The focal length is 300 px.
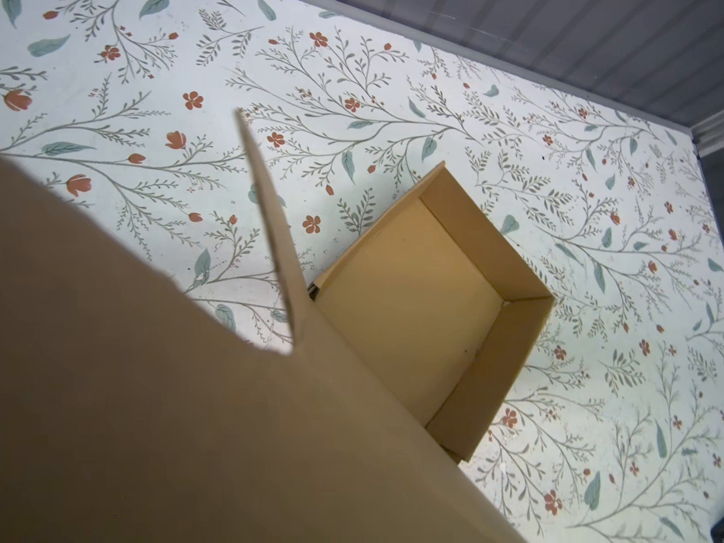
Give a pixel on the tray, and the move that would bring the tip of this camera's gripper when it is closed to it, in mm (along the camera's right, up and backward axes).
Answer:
(426, 306), offset (59, 22, -174)

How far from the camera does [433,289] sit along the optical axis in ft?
0.901

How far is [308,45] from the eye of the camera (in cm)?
30.9

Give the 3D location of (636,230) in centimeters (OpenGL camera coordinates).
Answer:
(35.5, 5.0, -40.7)

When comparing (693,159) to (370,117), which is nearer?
(370,117)

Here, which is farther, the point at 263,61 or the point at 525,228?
the point at 525,228

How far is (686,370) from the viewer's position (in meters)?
0.374

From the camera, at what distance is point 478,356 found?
0.272 m

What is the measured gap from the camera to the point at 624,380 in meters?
0.338

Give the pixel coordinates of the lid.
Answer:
[106,376]

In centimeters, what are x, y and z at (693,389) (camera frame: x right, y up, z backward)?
(38.6, -12.9, -36.9)

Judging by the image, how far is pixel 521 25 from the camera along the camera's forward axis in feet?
1.283

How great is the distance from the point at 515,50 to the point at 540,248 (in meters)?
0.271

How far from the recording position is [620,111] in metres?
0.461

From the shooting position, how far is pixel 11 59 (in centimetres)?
21.8

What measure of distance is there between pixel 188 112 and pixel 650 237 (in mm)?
556

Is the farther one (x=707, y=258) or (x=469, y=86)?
(x=707, y=258)

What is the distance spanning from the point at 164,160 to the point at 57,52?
4.46 inches

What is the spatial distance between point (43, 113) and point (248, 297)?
197 millimetres
